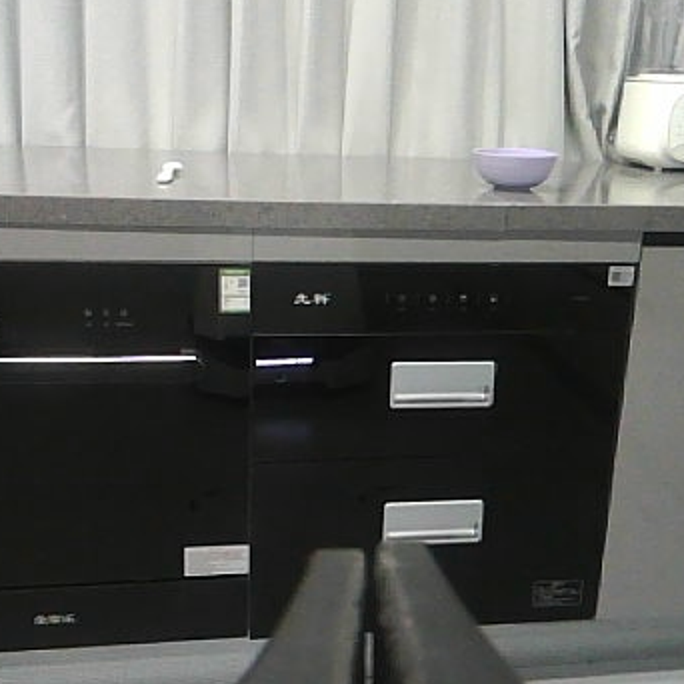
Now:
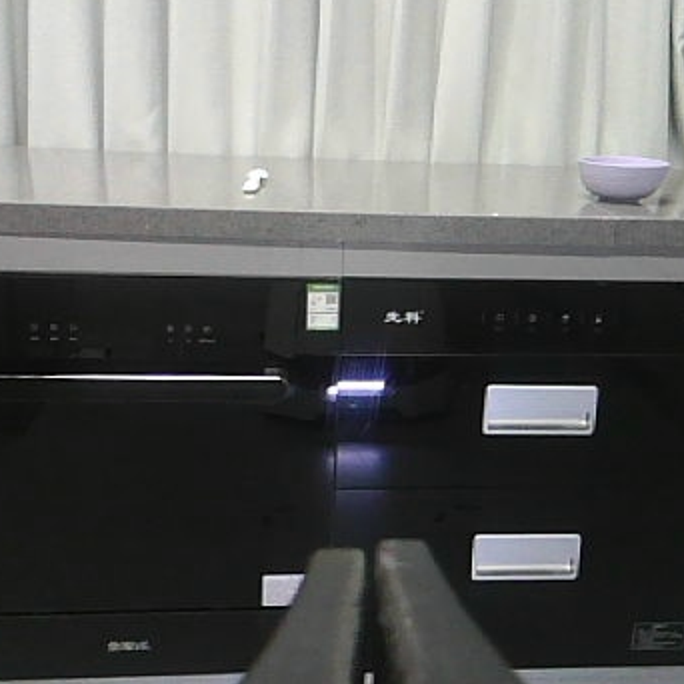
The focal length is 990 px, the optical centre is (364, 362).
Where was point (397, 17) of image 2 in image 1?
[305, 16]
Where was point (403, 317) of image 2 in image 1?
[311, 298]
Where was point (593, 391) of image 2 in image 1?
[490, 365]
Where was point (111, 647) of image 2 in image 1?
[38, 620]
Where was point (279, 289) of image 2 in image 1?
[197, 273]
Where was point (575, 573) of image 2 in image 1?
[478, 536]
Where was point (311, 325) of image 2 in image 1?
[223, 307]
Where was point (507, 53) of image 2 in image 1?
[412, 51]
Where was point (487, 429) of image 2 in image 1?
[393, 403]
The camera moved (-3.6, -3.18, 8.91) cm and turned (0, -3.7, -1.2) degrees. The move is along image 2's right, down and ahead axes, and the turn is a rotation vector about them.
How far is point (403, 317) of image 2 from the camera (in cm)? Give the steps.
Same point in image 1: (311, 298)
Lens distortion: small
With the camera's turn undone = (311, 298) rotated by (0, 3.7, 1.2) degrees = (376, 298)
Disparity in x = 376 - 403 = -27 px
Pixels from centre = 376 - 364 = 12 px
Depth = (focal length * move right - pixels from centre * move ahead) / disparity = (990 * (-3.6) - 12 * 8.91) / (-27) = (-3564 - 106.92) / (-27) = -3670.92 / (-27) = 136.0 cm
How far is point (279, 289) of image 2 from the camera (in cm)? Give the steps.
Same point in image 1: (197, 273)
Lens distortion: small
With the camera's turn undone = (197, 273) rotated by (0, 3.7, 1.2) degrees = (264, 271)
Disparity in y = 271 - 289 = -18 px
Pixels from centre = 271 - 362 = -91 px
Depth = (focal length * move down - pixels from centre * move ahead) / disparity = (990 * (-3.18) - (-91) * 8.91) / (-18) = (-3148.2 - (-810.81)) / (-18) = -2337.39 / (-18) = 129.9 cm
